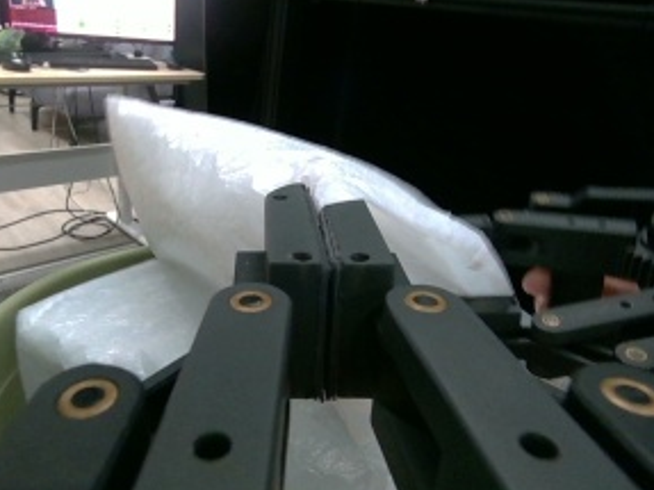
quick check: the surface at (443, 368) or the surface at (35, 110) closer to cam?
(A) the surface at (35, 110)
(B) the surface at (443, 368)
B
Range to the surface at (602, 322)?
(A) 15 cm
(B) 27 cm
A
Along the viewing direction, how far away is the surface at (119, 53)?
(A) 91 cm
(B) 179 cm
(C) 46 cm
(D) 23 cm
B
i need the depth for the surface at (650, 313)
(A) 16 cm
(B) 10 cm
A
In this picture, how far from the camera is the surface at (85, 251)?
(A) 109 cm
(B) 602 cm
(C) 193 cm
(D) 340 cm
C
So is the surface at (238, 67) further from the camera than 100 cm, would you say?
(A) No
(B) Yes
B
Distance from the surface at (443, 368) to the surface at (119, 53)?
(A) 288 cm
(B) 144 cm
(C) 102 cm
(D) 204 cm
D
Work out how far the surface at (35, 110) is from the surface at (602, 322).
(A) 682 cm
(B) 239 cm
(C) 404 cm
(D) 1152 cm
C
